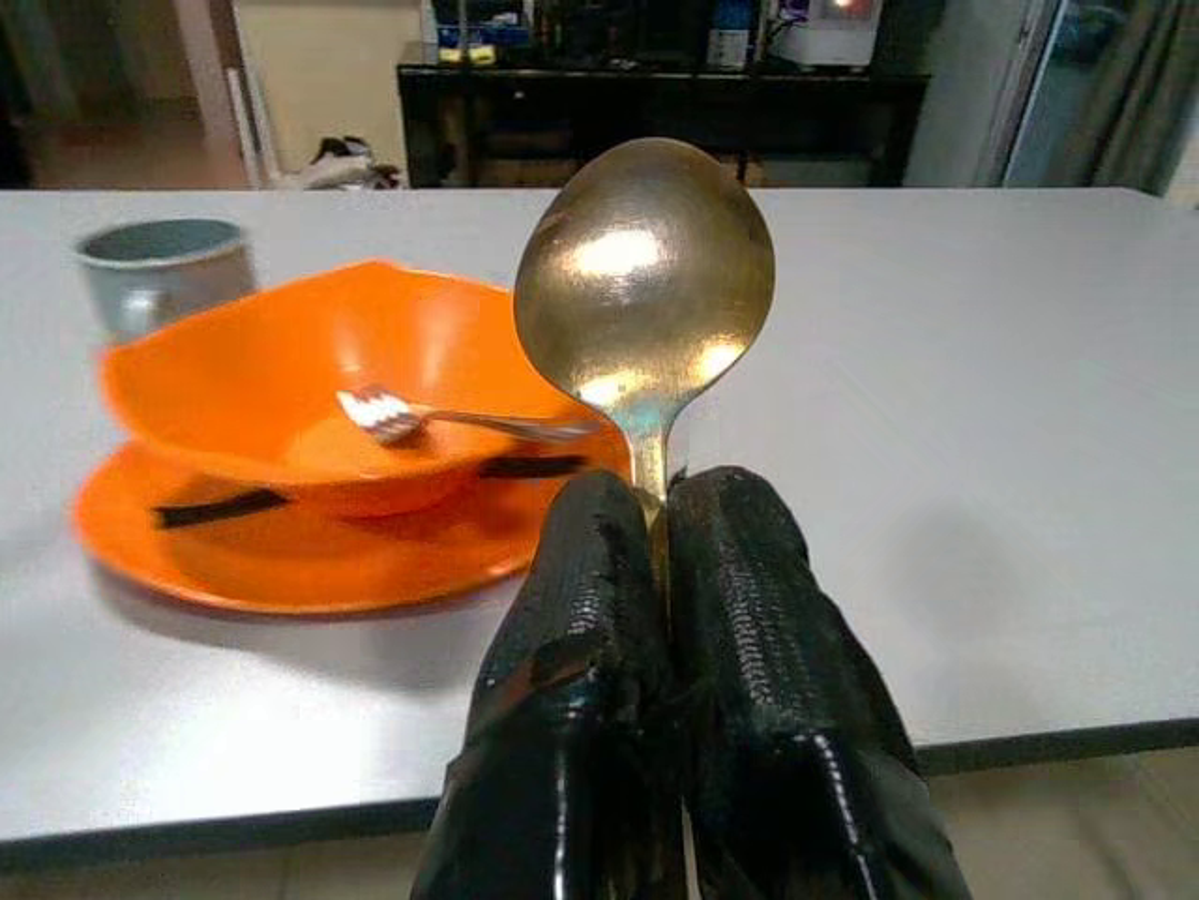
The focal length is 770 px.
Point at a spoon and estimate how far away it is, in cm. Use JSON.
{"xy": [647, 263], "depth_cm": 12.0}
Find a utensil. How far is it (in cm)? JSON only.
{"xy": [163, 270], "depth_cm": 34.5}
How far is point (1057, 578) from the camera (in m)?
0.300
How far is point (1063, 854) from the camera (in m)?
0.890
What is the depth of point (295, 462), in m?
0.332
